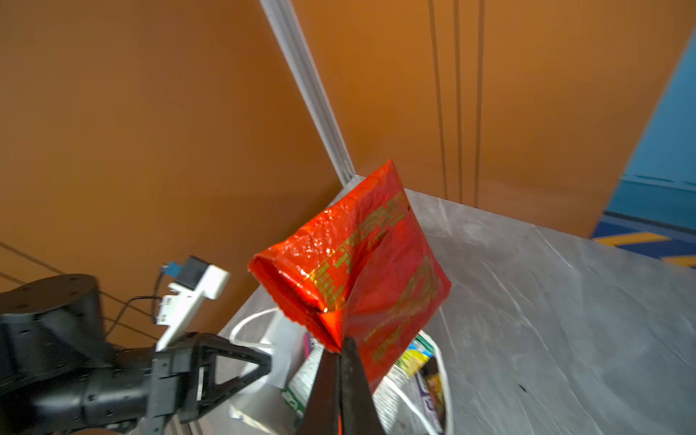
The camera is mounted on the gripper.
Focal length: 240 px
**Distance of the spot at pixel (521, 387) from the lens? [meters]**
0.368 meters

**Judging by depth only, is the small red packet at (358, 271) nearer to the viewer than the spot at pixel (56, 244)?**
Yep

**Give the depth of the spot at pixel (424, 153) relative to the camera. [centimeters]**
59.0 centimeters

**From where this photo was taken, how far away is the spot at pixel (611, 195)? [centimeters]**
39.5 centimeters

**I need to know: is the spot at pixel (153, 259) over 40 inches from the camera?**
Nope

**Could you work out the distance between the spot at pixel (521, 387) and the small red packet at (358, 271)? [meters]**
0.437 meters

